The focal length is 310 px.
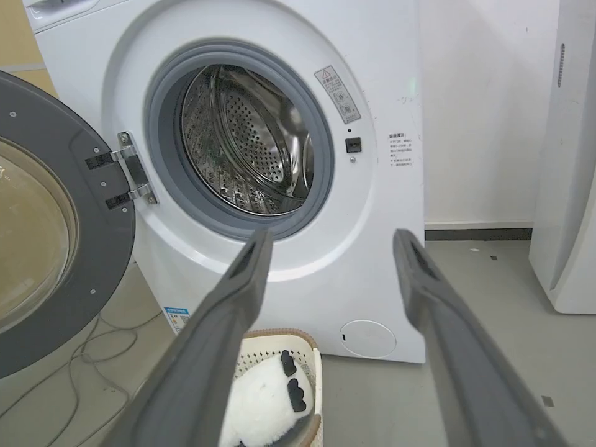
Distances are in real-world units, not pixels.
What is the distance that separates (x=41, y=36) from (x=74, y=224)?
313mm

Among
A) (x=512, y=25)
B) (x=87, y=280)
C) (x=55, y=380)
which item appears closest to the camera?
(x=87, y=280)

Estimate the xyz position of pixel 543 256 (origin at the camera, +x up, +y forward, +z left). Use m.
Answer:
(-0.082, 0.688, -0.603)

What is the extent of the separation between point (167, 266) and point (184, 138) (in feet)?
0.891

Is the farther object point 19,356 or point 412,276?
point 19,356

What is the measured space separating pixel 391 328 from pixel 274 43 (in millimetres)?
523

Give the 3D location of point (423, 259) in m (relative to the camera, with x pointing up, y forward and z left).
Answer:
(-0.011, 0.096, -0.041)

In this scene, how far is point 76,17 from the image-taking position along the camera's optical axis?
0.491m

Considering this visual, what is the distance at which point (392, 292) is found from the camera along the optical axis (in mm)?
532

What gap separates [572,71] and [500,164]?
1.163 feet

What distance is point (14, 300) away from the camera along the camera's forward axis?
0.471 meters

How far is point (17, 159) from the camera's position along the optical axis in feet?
1.487

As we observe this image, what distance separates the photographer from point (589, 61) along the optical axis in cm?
43.3

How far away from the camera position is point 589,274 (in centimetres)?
56.3

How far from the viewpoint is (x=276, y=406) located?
50.8 cm

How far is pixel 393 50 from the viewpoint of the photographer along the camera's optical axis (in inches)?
13.96

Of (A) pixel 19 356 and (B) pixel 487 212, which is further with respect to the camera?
(B) pixel 487 212

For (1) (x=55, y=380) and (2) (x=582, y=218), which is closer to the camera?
(2) (x=582, y=218)

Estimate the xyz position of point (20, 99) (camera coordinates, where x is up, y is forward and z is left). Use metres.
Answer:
(0.178, 0.454, 0.398)

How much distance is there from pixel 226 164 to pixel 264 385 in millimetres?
511

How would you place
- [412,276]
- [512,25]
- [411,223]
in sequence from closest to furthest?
[412,276], [411,223], [512,25]

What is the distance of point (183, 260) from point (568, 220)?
0.801m

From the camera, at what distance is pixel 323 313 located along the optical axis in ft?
2.000
